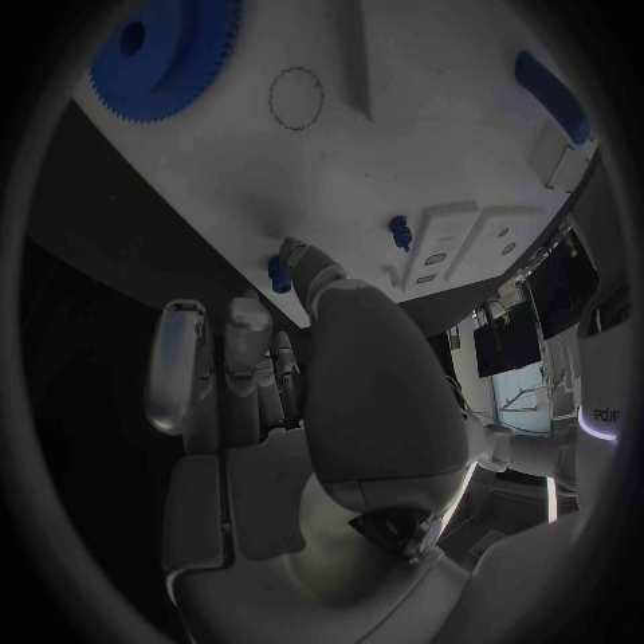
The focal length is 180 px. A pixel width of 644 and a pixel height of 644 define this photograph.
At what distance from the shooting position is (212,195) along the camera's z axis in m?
0.08

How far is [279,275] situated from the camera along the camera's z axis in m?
0.14

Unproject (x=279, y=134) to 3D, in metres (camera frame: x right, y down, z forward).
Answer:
(-0.018, -0.070, 0.065)

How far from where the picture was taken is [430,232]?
0.404ft

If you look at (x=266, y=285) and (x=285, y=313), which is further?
(x=285, y=313)

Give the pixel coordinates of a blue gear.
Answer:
[160,57]

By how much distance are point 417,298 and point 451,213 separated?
176 millimetres

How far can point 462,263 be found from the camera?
0.17 m

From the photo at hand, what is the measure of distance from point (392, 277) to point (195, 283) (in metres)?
0.20

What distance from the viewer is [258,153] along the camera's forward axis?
0.233 ft

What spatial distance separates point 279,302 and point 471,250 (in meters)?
0.22

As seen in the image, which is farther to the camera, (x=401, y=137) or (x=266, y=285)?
(x=266, y=285)

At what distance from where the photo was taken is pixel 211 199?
3.32 inches

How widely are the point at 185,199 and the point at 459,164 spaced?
0.17 m

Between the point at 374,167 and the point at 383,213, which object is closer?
the point at 374,167

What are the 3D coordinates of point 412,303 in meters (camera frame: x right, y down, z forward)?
(0.164, -0.025, 0.287)

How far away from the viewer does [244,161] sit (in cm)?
7.3

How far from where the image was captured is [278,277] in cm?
13.6
